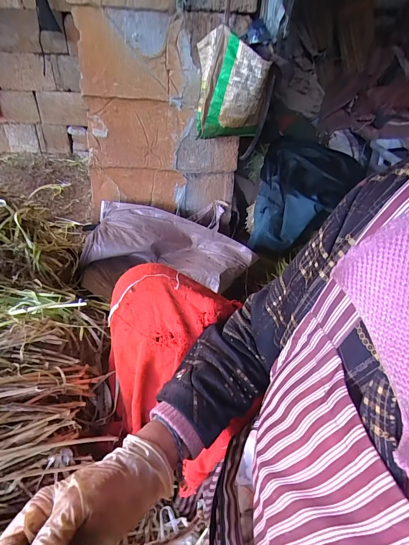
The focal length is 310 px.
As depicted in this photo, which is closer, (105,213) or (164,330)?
(164,330)

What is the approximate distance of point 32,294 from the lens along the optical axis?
61.9 centimetres

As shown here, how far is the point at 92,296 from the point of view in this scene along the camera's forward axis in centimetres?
74.3

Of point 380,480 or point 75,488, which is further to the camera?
point 75,488

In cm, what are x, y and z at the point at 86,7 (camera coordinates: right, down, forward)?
(-25.6, -57.2, 66.4)

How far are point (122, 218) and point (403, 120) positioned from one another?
1820mm

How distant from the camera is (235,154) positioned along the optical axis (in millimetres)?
946

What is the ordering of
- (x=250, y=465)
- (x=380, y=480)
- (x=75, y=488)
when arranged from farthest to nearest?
1. (x=250, y=465)
2. (x=75, y=488)
3. (x=380, y=480)

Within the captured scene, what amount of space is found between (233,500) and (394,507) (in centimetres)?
20.5

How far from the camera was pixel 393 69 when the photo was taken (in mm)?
2068

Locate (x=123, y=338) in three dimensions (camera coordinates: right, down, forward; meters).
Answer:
(-0.121, 0.098, 0.461)

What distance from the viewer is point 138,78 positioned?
0.770 meters

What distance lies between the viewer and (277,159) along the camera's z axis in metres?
1.069

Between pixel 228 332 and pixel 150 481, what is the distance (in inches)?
6.88

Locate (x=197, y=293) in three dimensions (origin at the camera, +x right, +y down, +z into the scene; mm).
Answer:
(-11, 32, 458)

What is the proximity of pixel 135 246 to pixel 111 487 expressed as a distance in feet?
2.132

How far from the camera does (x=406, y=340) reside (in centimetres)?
16.0

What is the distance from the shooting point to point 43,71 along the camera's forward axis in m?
1.692

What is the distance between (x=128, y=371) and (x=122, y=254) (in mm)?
429

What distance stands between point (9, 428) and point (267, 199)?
81.8 cm

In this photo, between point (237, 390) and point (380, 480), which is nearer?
point (380, 480)

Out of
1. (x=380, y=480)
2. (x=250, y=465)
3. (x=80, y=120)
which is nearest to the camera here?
(x=380, y=480)

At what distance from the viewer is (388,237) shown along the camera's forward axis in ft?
0.553
